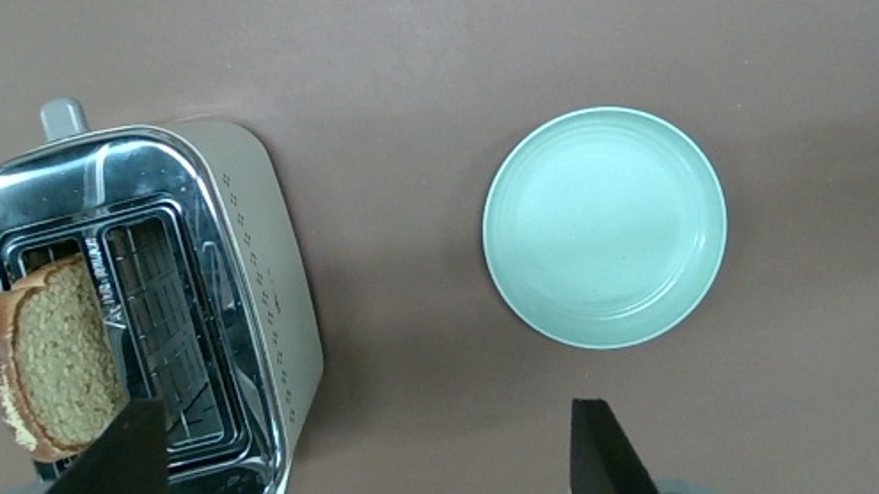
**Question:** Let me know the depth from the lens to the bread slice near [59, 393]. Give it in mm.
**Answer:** 380 millimeters

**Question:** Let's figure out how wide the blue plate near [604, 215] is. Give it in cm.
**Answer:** 19.8 centimeters

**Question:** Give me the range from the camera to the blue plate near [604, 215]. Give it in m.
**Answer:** 0.573 meters

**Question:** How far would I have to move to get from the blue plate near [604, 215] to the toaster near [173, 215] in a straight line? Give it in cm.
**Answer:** 34.7 centimeters

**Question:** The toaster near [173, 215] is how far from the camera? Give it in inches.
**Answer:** 15.6 inches

